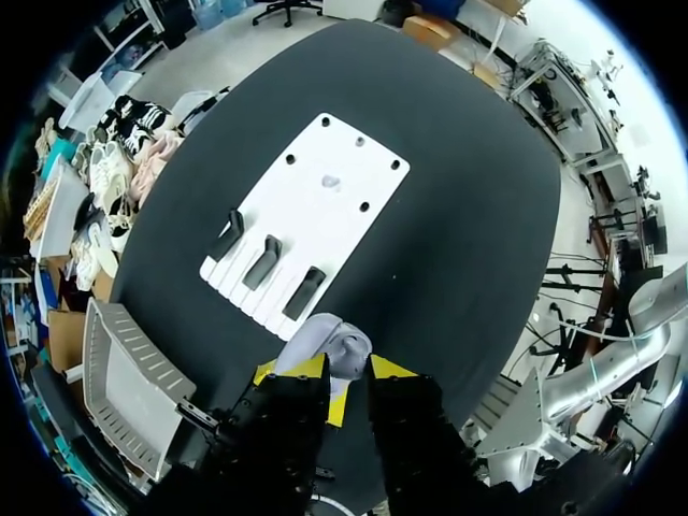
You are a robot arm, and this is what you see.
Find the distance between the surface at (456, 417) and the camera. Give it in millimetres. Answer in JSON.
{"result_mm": 316}
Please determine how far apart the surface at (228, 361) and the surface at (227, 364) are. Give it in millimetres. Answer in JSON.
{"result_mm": 6}
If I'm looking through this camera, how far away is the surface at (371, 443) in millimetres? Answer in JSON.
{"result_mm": 298}
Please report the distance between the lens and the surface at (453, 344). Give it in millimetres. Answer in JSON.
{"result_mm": 313}
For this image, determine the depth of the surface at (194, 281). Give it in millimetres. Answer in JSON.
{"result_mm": 271}
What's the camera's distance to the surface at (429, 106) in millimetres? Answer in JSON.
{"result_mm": 311}
